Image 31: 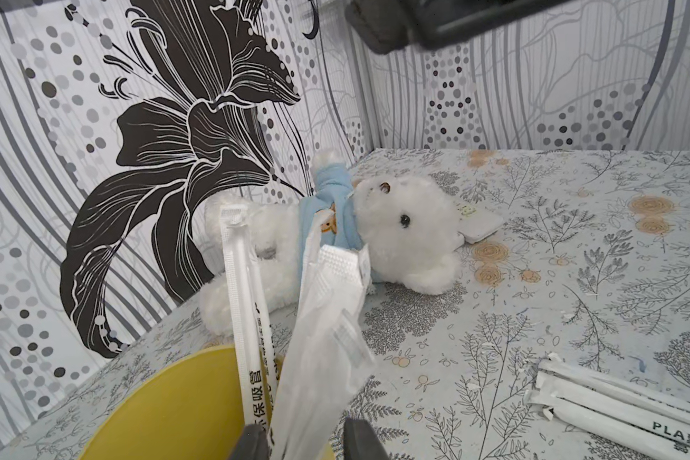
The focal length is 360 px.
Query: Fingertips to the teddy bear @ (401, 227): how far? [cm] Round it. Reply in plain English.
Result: Approximately 30 centimeters.
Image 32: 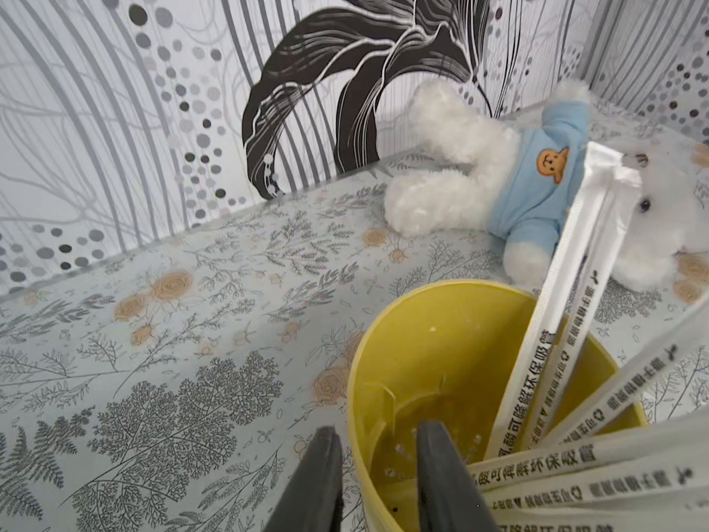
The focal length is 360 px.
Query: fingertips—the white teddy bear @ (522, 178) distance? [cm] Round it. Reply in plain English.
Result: About 34 centimeters from the white teddy bear @ (522, 178).
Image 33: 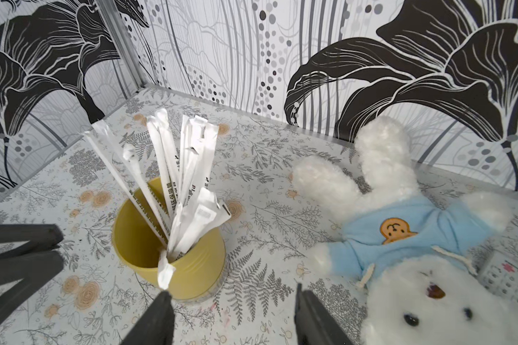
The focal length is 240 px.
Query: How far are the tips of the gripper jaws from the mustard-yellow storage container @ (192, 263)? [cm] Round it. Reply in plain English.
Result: 18 centimeters from the fingertips.
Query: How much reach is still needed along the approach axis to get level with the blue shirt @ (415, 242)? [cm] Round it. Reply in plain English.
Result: 15 centimeters.
